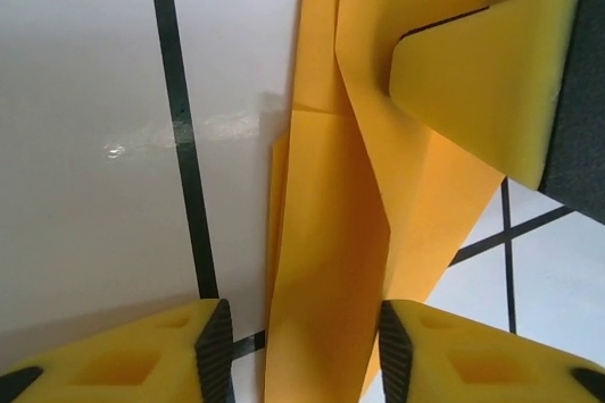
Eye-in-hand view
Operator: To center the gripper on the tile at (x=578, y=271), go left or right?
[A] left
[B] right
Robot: [B] right
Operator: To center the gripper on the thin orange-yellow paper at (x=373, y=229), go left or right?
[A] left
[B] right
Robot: [B] right
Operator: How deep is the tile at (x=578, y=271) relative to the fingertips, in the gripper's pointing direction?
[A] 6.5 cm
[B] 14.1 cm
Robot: [A] 6.5 cm
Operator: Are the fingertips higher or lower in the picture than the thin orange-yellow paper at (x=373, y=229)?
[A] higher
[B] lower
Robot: [B] lower
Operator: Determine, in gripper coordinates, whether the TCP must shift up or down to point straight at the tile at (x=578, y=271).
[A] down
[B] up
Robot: [A] down
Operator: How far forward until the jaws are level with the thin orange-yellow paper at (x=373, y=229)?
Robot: 2.0 cm
